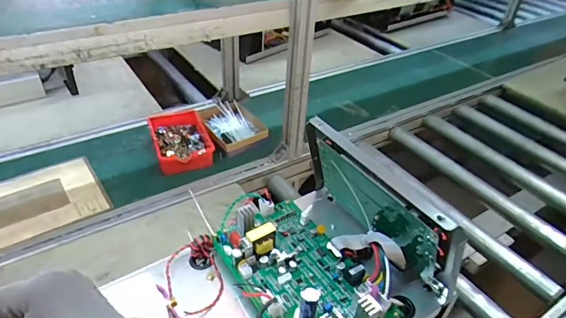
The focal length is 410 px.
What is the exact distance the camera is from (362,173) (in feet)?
1.491

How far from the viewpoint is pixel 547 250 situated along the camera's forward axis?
1.017 meters

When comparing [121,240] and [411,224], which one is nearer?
[411,224]

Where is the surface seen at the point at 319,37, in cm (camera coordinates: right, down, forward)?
(16.0, -53.2, 179.0)

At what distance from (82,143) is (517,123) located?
139.1 centimetres

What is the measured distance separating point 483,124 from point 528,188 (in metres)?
0.237

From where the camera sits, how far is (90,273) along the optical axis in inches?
29.68

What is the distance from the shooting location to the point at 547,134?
1324mm

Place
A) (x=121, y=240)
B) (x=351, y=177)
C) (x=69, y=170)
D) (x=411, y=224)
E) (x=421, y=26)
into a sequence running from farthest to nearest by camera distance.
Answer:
(x=421, y=26) > (x=69, y=170) > (x=121, y=240) > (x=351, y=177) > (x=411, y=224)

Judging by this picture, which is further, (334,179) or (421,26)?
(421,26)

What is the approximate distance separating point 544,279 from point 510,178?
1.445ft

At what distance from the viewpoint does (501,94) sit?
56.15 inches

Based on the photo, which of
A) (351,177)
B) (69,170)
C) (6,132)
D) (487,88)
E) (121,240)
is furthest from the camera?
(487,88)

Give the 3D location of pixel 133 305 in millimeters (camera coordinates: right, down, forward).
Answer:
(-132, 129, 360)

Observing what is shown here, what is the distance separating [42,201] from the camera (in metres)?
0.883

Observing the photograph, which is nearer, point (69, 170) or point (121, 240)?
point (121, 240)

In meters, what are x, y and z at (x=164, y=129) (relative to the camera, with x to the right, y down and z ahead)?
(-0.313, -0.079, 1.069)

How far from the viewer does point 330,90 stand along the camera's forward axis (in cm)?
176.0

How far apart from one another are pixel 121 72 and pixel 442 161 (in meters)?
1.092

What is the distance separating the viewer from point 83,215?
0.867 m

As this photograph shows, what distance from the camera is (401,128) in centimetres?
125.6

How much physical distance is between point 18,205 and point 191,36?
516 millimetres

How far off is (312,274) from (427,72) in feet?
4.593
